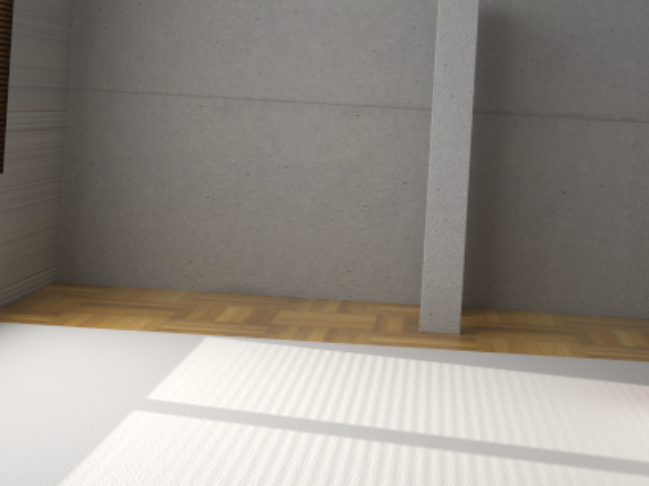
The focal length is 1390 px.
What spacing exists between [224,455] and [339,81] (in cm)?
369

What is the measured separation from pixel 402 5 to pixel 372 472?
3.94m

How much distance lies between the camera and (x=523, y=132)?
769cm

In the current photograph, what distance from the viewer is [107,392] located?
5.22 metres

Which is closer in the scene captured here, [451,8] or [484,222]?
[451,8]

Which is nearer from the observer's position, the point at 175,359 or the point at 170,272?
the point at 175,359

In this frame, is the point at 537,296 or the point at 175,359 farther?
the point at 537,296

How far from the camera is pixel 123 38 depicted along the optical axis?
781 centimetres

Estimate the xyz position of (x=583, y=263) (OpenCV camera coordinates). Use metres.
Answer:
(1.44, 0.11, 7.73)

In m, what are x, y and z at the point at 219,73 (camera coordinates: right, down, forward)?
(-0.59, -0.95, 7.79)

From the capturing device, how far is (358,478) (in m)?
4.21

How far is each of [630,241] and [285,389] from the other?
2.98m

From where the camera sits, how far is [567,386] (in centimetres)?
574

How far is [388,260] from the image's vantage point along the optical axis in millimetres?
7815

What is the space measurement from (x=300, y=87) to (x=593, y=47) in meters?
1.65

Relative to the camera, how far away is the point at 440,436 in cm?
478

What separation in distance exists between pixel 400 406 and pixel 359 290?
2656 mm

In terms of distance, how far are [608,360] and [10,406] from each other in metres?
2.76

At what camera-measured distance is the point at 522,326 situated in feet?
23.7

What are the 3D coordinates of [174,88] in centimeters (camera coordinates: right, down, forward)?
(-84, -87, 782)

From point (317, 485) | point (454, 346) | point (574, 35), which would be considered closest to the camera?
point (317, 485)

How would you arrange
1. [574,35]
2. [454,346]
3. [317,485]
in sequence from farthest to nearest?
[574,35]
[454,346]
[317,485]

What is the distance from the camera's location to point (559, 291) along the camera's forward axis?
305 inches
